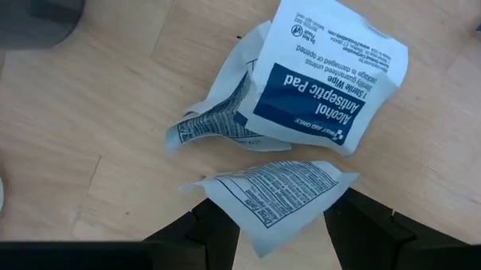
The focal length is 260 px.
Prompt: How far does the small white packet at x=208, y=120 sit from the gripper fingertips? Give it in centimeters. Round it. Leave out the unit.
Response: 4

